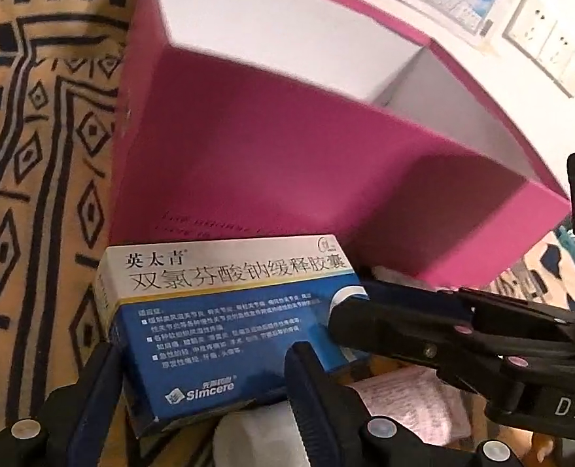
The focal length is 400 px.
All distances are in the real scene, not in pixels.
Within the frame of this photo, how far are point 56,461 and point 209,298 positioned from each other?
0.251ft

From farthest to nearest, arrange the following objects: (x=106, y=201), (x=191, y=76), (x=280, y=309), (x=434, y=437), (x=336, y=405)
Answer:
1. (x=106, y=201)
2. (x=434, y=437)
3. (x=280, y=309)
4. (x=191, y=76)
5. (x=336, y=405)

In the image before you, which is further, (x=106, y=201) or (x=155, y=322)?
(x=106, y=201)

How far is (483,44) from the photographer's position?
1.514 feet

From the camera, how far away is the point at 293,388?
0.355ft

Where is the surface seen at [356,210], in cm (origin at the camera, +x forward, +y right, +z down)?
(18.5, 3.2, -1.1)

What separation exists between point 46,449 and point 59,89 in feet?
0.837

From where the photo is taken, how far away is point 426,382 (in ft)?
0.593

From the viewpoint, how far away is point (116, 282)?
0.385ft

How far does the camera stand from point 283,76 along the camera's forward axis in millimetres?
123

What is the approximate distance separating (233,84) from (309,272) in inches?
3.07

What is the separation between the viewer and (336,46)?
36.7 cm

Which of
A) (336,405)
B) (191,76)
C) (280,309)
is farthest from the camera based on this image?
(280,309)

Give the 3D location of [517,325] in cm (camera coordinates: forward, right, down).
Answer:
(16.5, 11.1, 4.1)

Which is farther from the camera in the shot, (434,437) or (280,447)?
(434,437)

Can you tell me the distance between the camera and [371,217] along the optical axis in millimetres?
192

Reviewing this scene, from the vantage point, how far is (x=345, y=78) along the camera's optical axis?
39.9 cm

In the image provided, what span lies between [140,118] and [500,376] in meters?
0.141

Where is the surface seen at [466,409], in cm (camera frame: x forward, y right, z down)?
(20.7, 11.1, 10.1)

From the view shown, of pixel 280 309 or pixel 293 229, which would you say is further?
pixel 293 229

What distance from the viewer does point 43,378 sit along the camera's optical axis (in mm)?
120

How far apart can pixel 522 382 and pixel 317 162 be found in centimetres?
10.7

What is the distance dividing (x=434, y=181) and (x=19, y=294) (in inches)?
7.46
